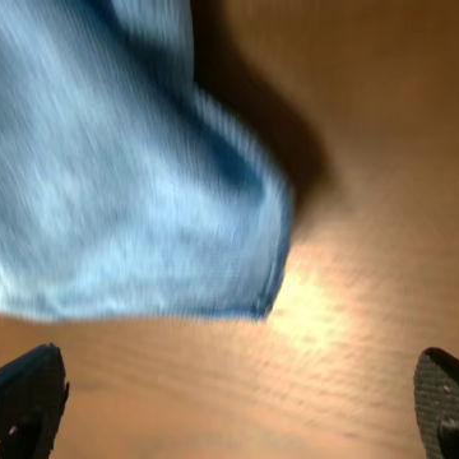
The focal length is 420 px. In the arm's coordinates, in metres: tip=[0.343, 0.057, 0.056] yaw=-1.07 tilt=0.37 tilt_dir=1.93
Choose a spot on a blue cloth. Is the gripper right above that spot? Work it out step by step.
Blue cloth: pixel (54, 171)
Going straight down, the gripper lands at: (302, 257)
Offset right in the image ≈ -0.096 m
Offset up in the image ≈ 0.029 m
Image right, in the arm's axes = (cos(yaw), sin(yaw)) = (cos(-1.07), sin(-1.07)) = (0.480, -0.877)
Image up, in the arm's axes = (-sin(yaw), cos(yaw)) = (0.877, 0.480)
Move = offset right × image right + offset up × image up = -0.096 × (0.480, -0.877) + 0.029 × (0.877, 0.480) = (-0.021, 0.098) m
Target = tip + move = (0.343, 0.057) + (-0.021, 0.098) = (0.322, 0.155) m
Distance to move = √((-0.021)² + 0.098²) = 0.100 m
Lined up (within 0.02 m)? 0.100 ≥ 0.02, so no
